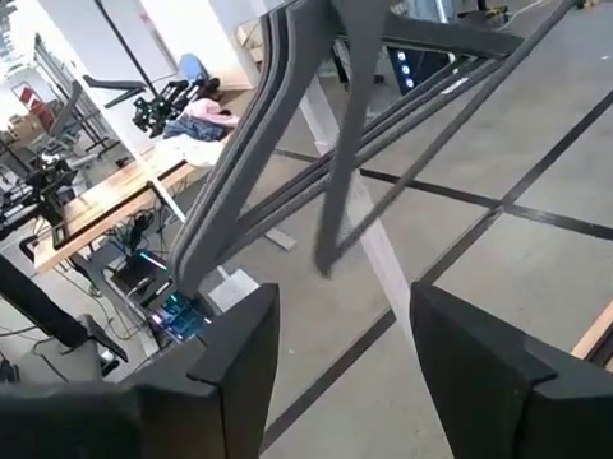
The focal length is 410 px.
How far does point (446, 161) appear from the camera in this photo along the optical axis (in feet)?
8.789

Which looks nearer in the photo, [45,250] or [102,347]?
[102,347]

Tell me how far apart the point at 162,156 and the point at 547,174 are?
2.053 meters

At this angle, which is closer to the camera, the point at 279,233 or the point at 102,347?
the point at 102,347

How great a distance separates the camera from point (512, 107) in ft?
9.283

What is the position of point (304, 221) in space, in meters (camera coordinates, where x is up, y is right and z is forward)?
(0.057, -0.012, 2.861)

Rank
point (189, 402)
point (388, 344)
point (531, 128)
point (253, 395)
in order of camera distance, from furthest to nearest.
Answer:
point (531, 128), point (388, 344), point (253, 395), point (189, 402)

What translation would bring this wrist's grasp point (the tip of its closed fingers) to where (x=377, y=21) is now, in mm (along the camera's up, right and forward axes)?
(181, 43, 208)

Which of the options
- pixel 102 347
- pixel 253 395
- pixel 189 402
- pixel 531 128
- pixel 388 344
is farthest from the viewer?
pixel 531 128

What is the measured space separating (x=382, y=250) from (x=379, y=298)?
59.34 inches

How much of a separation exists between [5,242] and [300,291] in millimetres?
1586

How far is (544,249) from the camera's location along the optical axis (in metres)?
1.790

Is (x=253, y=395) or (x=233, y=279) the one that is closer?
(x=253, y=395)

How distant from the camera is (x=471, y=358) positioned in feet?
0.242

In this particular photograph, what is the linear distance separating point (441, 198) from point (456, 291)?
0.746 metres

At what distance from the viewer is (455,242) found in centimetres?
206.2

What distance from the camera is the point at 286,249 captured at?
2680mm

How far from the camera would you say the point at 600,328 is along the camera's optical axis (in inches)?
23.38

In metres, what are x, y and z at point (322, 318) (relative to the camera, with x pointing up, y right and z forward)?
(-0.440, 0.080, 2.049)

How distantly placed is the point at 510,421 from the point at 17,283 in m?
0.881

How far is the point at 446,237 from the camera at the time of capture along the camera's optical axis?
83.33 inches

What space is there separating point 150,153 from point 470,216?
5.844 feet

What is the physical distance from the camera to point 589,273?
5.241 feet

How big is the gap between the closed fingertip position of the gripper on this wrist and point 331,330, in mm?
1910

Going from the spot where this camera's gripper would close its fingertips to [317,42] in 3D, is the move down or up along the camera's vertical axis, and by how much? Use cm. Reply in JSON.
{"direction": "up", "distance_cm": 16.6}

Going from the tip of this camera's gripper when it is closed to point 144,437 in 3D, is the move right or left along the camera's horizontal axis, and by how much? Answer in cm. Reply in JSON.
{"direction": "left", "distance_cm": 2.6}

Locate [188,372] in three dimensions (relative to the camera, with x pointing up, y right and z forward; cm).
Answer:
(-2.1, -1.7, 6.1)
